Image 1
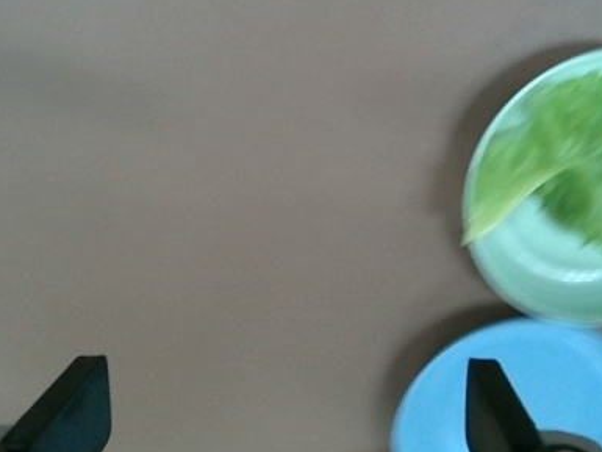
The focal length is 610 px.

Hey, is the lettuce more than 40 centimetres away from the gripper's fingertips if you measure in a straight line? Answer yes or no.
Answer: no
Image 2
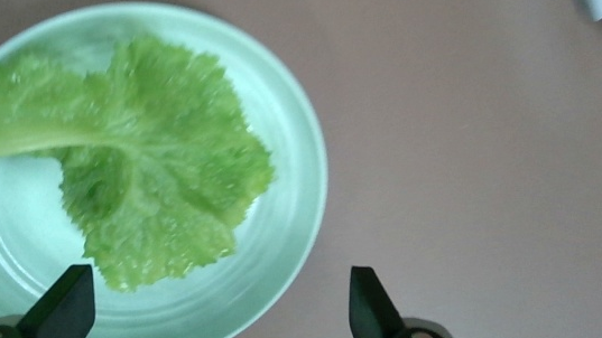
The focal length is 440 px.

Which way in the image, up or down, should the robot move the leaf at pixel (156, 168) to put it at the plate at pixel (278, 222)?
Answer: down
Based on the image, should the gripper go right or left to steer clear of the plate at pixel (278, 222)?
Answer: left
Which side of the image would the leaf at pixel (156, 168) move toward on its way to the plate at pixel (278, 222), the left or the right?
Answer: right
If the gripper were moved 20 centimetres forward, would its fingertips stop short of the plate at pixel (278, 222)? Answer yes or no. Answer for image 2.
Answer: no
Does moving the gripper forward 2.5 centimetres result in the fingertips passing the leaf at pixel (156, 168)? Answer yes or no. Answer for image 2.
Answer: no
